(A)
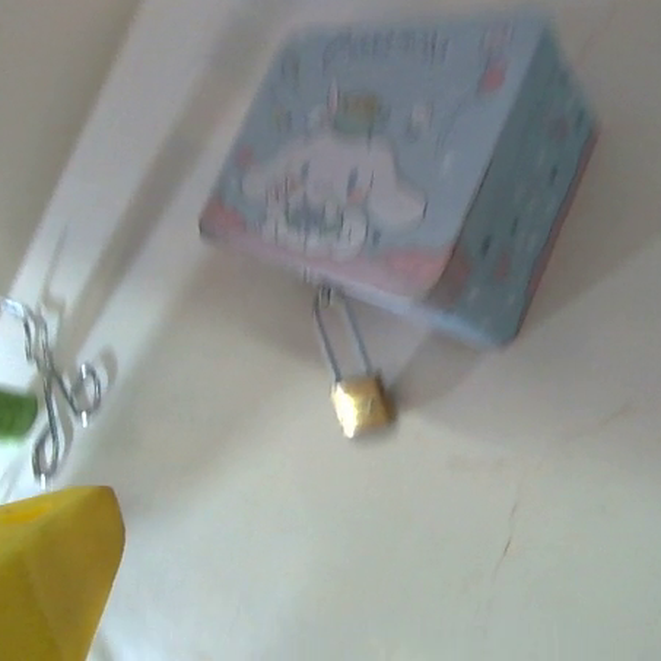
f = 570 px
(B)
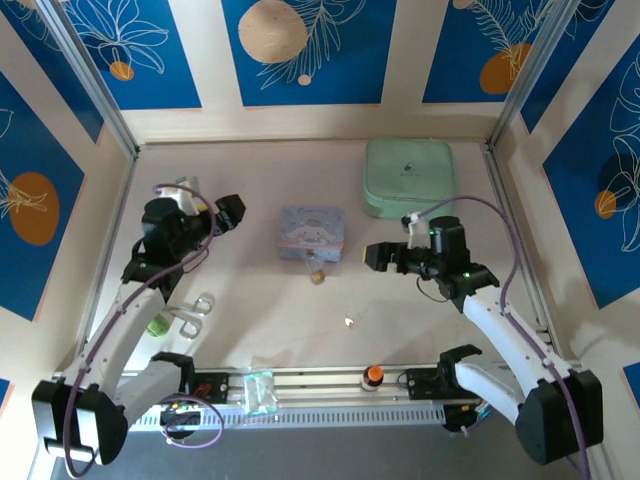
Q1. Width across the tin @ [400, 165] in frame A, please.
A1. approx. 12.5 centimetres

